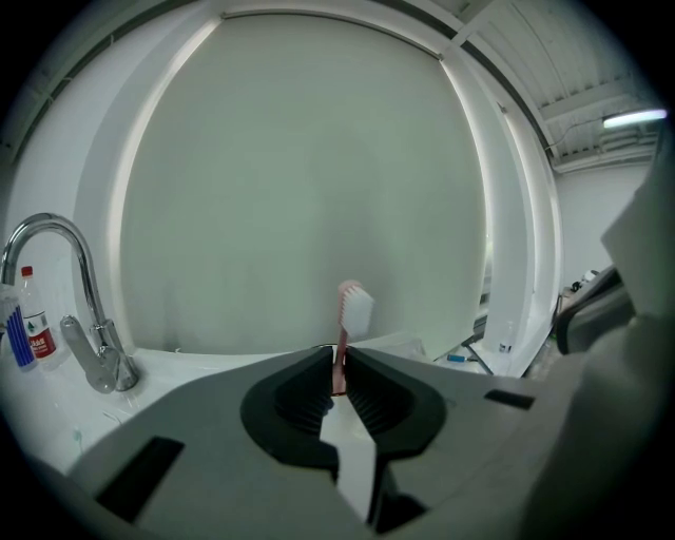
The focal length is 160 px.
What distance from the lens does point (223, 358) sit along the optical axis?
192 mm

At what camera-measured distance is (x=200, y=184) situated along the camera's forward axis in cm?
30.1

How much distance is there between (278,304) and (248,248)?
159mm

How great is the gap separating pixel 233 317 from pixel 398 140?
76.1 centimetres

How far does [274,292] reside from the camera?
1.254 ft

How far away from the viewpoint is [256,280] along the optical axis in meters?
0.367

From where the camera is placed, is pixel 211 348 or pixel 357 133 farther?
pixel 357 133

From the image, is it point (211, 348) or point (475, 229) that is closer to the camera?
point (211, 348)

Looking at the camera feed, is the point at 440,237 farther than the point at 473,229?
No

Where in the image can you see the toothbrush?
(353, 309)

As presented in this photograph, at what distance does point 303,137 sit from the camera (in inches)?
14.37

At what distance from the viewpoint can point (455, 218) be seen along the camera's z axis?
573 millimetres

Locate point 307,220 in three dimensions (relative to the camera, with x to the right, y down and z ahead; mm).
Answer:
(-78, -126, 392)

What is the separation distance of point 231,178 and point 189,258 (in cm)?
22.7

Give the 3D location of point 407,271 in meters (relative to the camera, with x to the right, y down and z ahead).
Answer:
(0.233, 0.005, 0.506)

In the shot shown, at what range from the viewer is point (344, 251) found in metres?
0.429

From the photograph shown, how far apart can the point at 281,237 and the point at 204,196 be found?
9.08 inches

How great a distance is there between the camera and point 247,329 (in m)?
0.366
